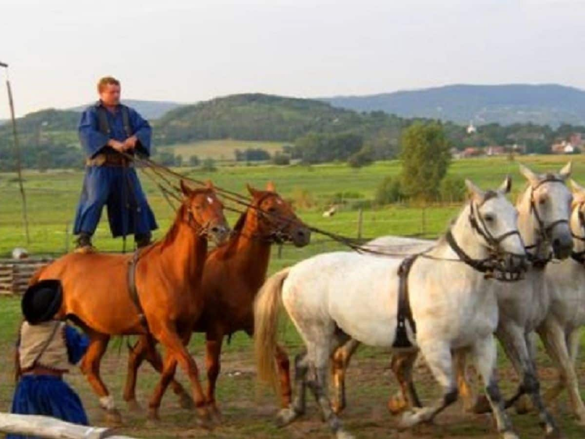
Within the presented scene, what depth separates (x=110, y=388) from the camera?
12.8 meters

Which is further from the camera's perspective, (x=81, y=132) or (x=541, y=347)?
(x=541, y=347)

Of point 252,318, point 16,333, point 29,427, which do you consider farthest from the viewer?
point 16,333

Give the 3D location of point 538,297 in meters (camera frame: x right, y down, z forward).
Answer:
(2.05, 0.65, 9.65)

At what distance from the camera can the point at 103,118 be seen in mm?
11680

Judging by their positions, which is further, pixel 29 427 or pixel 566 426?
pixel 566 426

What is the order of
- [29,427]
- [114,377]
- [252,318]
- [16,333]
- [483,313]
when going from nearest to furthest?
1. [29,427]
2. [483,313]
3. [252,318]
4. [114,377]
5. [16,333]

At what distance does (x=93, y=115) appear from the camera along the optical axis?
11633mm

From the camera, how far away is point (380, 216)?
180 ft

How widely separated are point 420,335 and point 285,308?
5.40 ft

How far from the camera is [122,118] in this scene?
11.8m

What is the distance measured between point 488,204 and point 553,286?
1.71 m

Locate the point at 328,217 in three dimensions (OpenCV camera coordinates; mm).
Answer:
(1718, -82, 55500)

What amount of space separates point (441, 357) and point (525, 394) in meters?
1.83

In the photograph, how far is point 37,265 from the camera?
25656 millimetres

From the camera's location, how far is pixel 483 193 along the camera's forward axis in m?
8.75

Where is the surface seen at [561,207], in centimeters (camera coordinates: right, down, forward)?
(216, -10, 930)

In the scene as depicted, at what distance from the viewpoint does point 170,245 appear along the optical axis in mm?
10609

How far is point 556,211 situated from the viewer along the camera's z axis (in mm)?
9297

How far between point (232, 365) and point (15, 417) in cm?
735

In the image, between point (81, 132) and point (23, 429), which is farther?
point (81, 132)

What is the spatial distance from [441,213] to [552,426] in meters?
44.3

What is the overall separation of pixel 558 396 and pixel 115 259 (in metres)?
4.49
